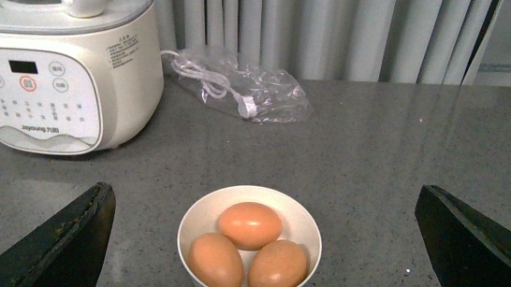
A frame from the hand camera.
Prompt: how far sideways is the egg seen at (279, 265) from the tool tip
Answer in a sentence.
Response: In the left-right direction, the egg seen at (279, 265) is displaced from the claw by 3.0 centimeters to the right.

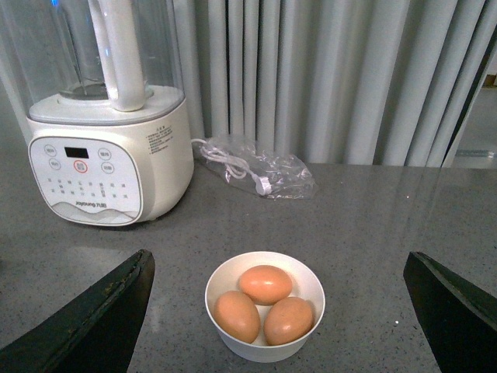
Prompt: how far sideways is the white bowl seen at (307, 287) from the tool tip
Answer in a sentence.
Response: In the left-right direction, the white bowl seen at (307, 287) is displaced from the claw by 5.4 centimeters to the right.

